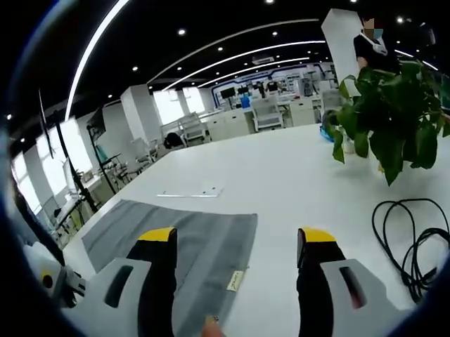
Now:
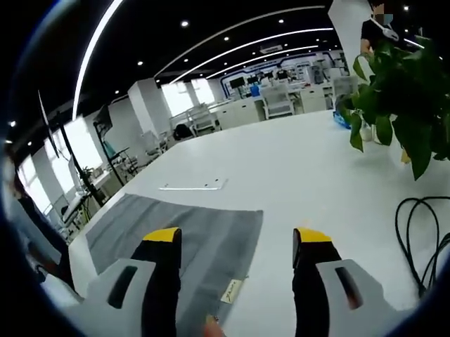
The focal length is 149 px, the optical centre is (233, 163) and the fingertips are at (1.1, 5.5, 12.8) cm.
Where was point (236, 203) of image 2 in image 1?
[233, 208]
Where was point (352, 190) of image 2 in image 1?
[334, 196]
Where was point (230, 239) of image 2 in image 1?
[230, 239]
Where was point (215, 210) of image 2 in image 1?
[214, 215]
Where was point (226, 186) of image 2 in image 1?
[223, 193]
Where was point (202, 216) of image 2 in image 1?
[202, 221]
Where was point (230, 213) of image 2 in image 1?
[228, 217]
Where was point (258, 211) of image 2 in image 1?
[253, 214]
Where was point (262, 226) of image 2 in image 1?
[257, 227]
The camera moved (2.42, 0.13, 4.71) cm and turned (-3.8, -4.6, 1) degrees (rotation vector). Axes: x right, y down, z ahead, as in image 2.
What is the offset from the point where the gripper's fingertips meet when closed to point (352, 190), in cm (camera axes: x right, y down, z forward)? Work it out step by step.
Same point in image 1: (334, 196)
Lens distortion: too large to triangulate
Depth ≈ 22.1 cm
Right of the camera ≈ 23.6 cm
Down from the camera ≈ 5.5 cm
From the fingertips = (right, down, depth) − fingertips = (23.6, 5.5, 22.1) − (1.1, 5.5, 12.8) = (22.5, 0.0, 9.3) cm
Would the fingertips close on that exact spot? no
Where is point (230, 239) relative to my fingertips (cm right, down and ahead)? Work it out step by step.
Same point in image 1: (230, 239)
Lens distortion: small
Without the rotation = (230, 239) rotated by (3.8, 4.6, -1) degrees = (243, 227)
Disparity in x = 243 − 230 = 13 px
Pixels from centre = 243 − 233 = 10 px
Depth = (focal length × move right − pixels from centre × move ahead) / disparity = (149 × 2.42 − 10 × 4.71) / 13 = (360.58 − 47.1) / 13 = 313.48 / 13 = 24.1 cm
Right of the camera ≈ -0.5 cm
Down from the camera ≈ 13.5 cm
From the fingertips = (right, down, depth) − fingertips = (-0.5, 13.5, 24.1) − (1.1, 5.5, 12.8) = (-1.6, 8.0, 11.3) cm
Would the fingertips close on that exact spot? no
